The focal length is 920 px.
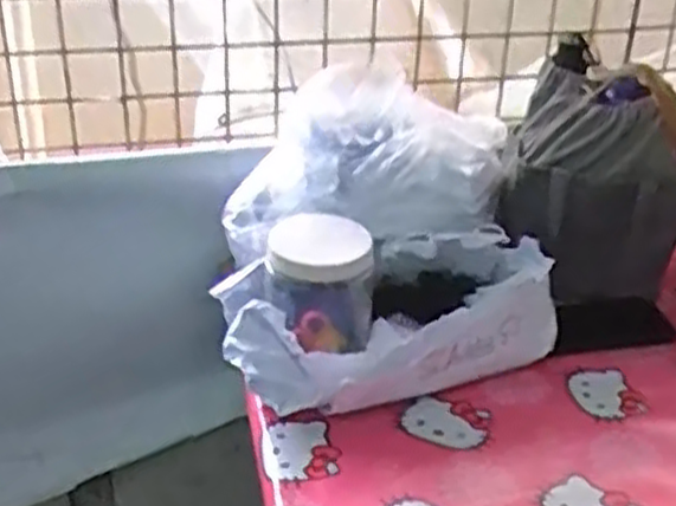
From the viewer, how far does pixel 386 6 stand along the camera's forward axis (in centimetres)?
104.0

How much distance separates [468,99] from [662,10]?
26.4 centimetres

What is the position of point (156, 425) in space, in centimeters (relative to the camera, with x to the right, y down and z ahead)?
(-22.5, 21.4, 115.0)

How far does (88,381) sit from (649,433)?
2.096ft

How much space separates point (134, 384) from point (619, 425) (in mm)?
575

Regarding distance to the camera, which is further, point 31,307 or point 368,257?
point 31,307

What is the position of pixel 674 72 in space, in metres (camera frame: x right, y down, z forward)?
(0.431, -0.232, 1.159)

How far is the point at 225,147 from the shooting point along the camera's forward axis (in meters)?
1.081

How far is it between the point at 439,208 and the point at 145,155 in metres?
0.330

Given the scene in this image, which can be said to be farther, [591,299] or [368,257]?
[591,299]

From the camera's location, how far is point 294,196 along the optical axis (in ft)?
3.082

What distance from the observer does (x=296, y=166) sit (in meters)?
0.931

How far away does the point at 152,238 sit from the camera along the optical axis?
3.446 ft

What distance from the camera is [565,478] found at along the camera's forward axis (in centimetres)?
80.2

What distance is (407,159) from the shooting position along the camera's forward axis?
0.914 meters

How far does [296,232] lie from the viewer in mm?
845

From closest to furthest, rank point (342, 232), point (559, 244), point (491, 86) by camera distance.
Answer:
point (342, 232)
point (559, 244)
point (491, 86)

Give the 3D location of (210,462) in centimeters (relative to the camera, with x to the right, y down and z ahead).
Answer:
(-17.2, 28.3, 124.3)

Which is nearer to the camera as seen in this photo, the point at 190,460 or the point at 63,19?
the point at 63,19

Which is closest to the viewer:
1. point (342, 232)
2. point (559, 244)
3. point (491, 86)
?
point (342, 232)

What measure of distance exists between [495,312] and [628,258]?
222 mm

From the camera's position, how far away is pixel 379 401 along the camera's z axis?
850 mm

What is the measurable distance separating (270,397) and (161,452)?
0.358 meters
